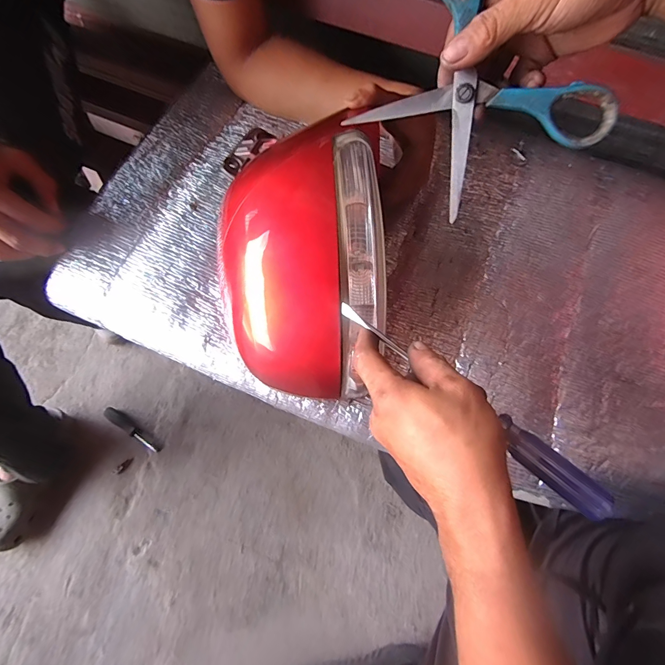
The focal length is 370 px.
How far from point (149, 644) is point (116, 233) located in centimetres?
69.7

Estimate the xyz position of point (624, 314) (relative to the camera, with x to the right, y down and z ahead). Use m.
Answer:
(0.317, -0.019, 0.395)

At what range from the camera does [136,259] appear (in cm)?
43.1

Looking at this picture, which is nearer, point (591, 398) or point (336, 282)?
point (336, 282)

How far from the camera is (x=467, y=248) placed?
1.401ft

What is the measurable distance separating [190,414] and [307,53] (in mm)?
680

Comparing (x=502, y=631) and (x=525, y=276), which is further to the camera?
(x=525, y=276)

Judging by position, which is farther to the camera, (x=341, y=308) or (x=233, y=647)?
(x=233, y=647)

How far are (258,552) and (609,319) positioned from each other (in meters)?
0.69

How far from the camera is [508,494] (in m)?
0.21

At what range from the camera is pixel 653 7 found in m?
0.23

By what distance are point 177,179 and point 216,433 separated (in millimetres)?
520

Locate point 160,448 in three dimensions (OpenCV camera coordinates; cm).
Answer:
(-36.2, 24.6, 78.8)

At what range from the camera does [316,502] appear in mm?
744

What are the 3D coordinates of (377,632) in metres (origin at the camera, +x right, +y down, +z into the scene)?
(0.080, 0.528, 0.646)

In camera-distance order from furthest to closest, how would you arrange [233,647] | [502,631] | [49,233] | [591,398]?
[233,647] → [49,233] → [591,398] → [502,631]

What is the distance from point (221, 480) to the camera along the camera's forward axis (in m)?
0.76

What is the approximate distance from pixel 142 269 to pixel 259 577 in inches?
23.45

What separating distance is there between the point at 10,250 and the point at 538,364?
553 millimetres

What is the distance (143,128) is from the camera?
1.819 ft

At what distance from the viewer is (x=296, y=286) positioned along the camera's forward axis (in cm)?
32.3

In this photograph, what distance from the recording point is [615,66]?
1.290ft

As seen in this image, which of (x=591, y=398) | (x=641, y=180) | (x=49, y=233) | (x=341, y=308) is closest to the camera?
(x=341, y=308)
